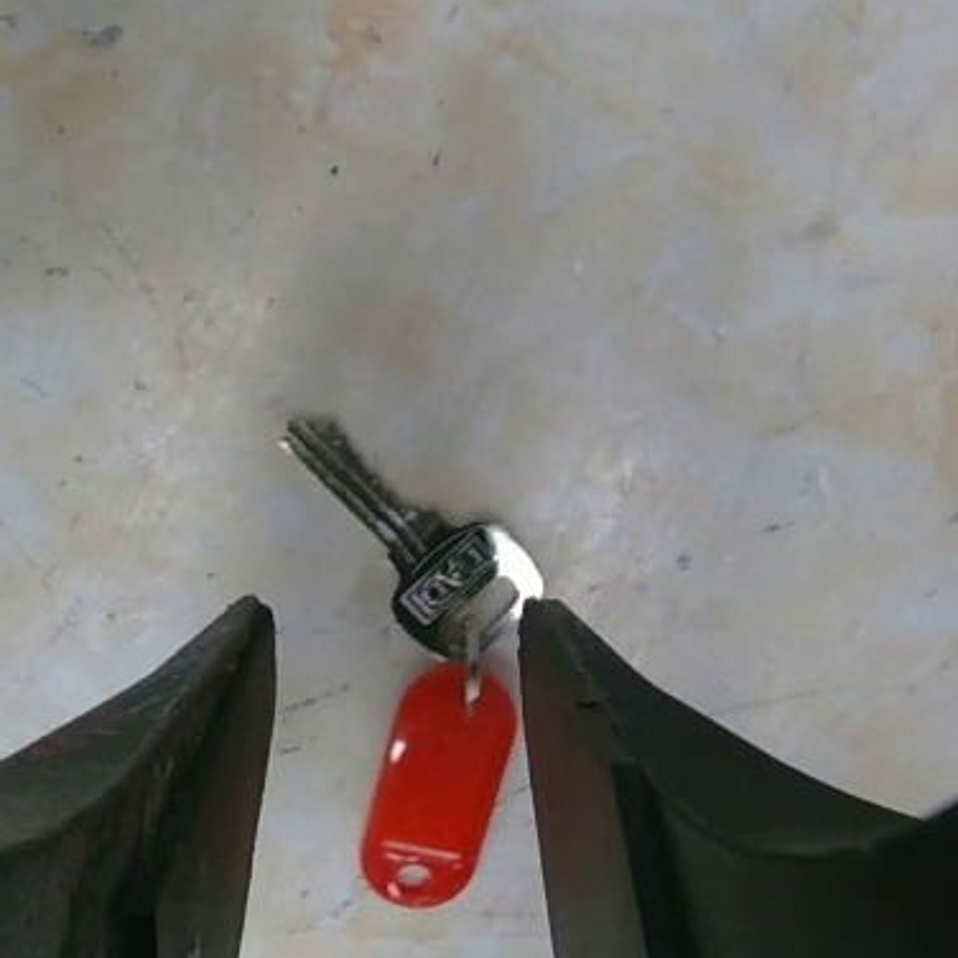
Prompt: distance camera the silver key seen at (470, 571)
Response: 174 millimeters

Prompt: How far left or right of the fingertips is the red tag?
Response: 7 millimeters right

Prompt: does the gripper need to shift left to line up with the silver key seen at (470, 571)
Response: nope

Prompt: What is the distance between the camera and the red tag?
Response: 179 millimeters

